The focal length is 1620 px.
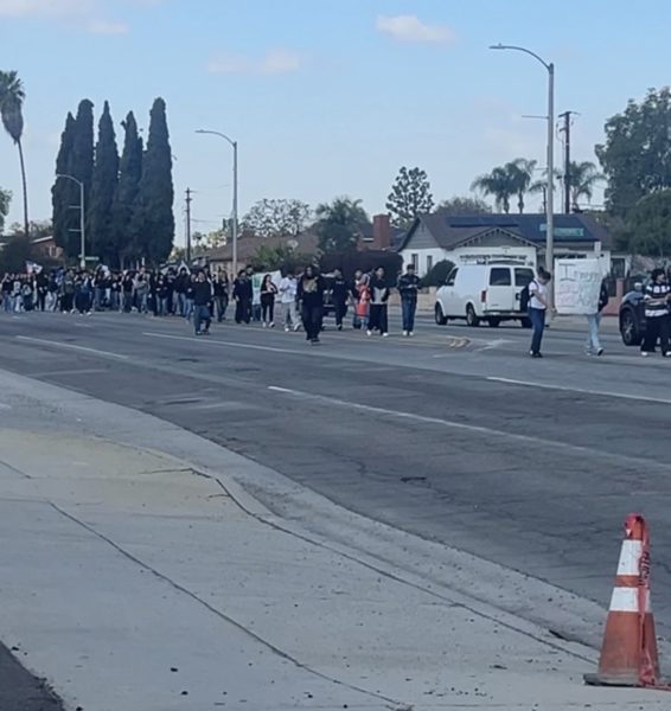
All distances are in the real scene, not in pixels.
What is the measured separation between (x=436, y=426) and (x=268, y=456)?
270 cm

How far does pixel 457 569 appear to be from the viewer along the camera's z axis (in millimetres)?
10883

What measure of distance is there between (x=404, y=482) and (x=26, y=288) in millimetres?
57043

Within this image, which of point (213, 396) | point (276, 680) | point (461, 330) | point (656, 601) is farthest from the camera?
point (461, 330)

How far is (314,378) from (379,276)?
12.4 m

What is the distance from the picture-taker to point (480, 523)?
12.4 meters

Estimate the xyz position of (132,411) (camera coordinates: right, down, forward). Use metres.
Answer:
(-2.62, 0.73, 20.95)

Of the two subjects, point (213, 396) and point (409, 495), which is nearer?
point (409, 495)

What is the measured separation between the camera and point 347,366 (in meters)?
27.5

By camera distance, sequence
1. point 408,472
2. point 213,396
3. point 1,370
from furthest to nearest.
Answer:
point 1,370 > point 213,396 > point 408,472

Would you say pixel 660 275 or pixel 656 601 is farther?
pixel 660 275

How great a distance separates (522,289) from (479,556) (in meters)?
34.1

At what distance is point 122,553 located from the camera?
10625 mm

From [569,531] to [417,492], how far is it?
7.35 feet

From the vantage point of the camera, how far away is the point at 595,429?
692 inches

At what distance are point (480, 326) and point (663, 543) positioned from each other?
35067 millimetres

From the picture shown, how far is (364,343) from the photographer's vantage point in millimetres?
34625

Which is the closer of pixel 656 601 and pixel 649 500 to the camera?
pixel 656 601

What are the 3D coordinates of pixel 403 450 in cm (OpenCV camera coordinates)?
(69, 97, 1645)

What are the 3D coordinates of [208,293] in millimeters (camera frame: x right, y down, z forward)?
(-3123, -1525, 39812)

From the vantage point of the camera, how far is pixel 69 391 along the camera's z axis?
23938 mm

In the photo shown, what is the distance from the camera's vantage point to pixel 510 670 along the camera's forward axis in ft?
25.7

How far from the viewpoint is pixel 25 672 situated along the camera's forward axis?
7285 millimetres
